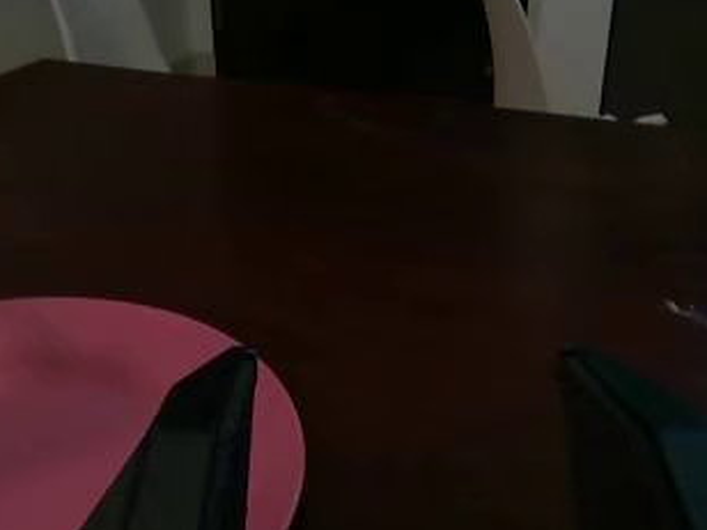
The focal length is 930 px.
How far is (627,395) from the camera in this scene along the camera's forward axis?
92 mm

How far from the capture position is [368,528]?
0.289 metres

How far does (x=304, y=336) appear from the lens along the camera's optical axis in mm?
394

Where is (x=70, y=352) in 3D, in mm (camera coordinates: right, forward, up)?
(-113, 366, -34)

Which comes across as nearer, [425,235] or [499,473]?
[499,473]

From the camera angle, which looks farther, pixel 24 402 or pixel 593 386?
pixel 24 402

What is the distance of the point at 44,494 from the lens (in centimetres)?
29.9

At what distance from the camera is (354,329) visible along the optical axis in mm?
400

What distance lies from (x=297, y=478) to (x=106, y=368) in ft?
0.364

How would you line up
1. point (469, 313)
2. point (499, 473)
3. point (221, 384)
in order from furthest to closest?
1. point (469, 313)
2. point (499, 473)
3. point (221, 384)

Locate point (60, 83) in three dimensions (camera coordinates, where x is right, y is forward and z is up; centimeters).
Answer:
(-24.5, 76.8, 15.4)

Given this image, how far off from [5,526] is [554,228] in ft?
1.028

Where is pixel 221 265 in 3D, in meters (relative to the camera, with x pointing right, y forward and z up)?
(-0.064, 0.454, 0.001)

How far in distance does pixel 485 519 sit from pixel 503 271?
0.174 meters

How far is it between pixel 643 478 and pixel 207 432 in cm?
3.9

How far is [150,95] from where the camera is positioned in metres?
0.745

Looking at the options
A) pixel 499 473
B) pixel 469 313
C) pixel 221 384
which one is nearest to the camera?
pixel 221 384

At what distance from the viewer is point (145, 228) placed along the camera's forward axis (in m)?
0.494

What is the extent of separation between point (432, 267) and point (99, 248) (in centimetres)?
17.0

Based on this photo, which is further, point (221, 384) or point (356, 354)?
point (356, 354)

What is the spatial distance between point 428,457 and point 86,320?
0.153 meters

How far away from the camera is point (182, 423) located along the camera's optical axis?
86 mm

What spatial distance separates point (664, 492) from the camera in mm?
80
